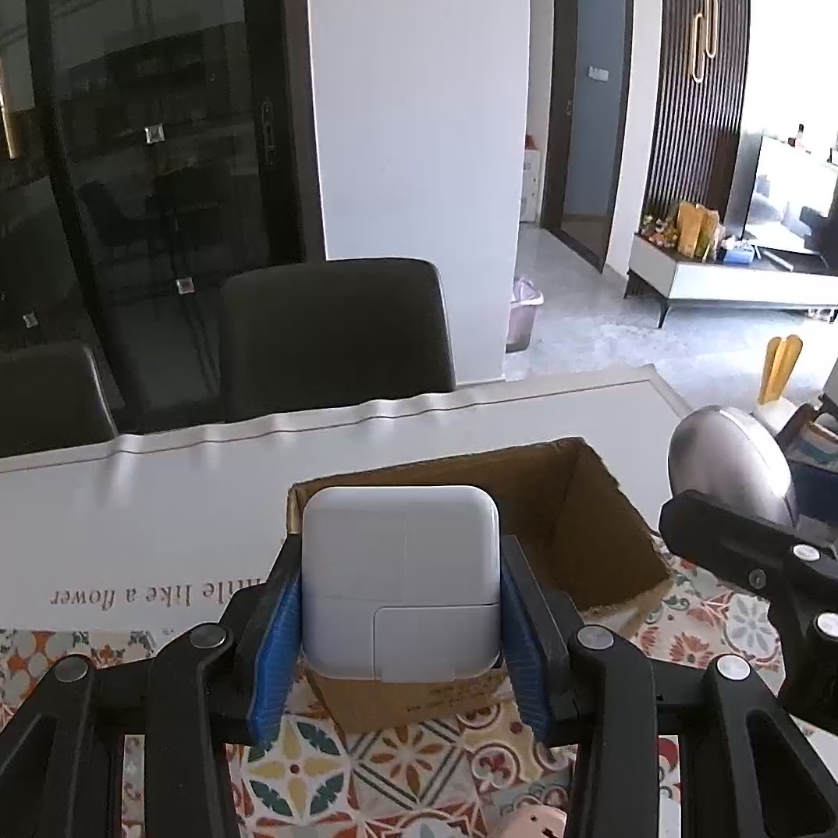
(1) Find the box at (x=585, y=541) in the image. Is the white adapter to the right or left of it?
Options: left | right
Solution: left
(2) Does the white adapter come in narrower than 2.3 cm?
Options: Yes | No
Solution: No
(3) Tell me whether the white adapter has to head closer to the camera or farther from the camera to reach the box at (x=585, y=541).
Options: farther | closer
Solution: farther
